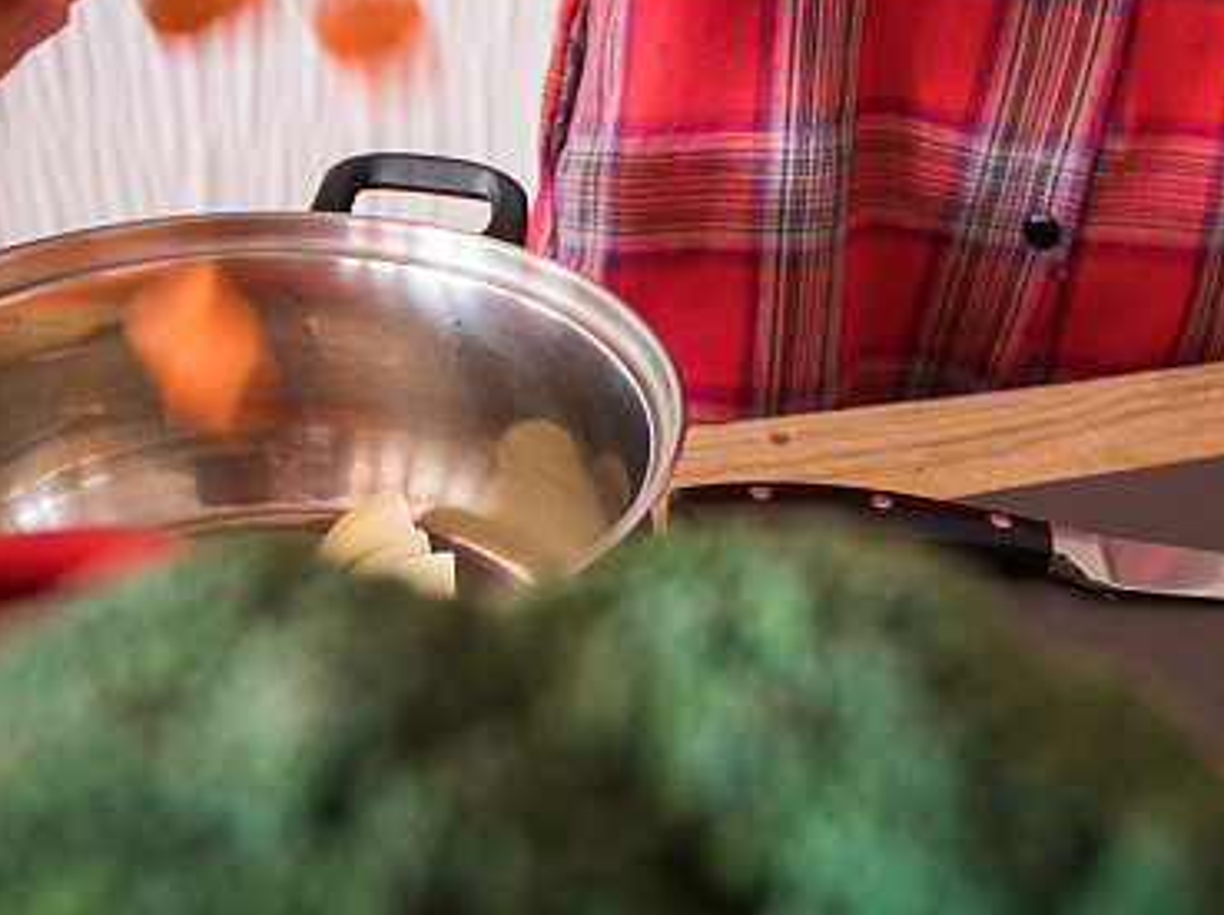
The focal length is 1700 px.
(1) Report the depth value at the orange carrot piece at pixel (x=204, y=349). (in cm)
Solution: Approximately 40.1 centimeters
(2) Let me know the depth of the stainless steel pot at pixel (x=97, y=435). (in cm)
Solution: Approximately 40.3 centimeters
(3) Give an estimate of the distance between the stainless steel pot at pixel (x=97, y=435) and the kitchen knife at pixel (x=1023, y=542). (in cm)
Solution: Approximately 21.9 centimeters
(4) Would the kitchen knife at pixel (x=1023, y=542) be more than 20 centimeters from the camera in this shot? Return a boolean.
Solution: True
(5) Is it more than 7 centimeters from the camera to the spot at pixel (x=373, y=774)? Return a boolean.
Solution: True
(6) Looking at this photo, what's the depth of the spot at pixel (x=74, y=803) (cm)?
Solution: Approximately 15.0 centimeters
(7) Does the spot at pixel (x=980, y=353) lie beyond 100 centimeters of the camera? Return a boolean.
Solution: False
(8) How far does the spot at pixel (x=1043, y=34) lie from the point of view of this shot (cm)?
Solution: Approximately 52.1 centimeters
